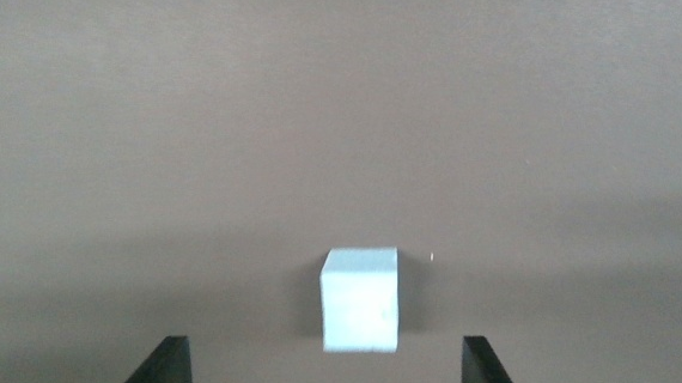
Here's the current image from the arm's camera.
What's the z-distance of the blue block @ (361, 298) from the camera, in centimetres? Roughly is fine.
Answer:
34 centimetres from the camera.
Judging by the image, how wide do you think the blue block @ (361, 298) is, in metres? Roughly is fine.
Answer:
Somewhere near 0.06 metres.
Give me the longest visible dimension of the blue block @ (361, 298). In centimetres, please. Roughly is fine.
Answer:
9 centimetres end to end.
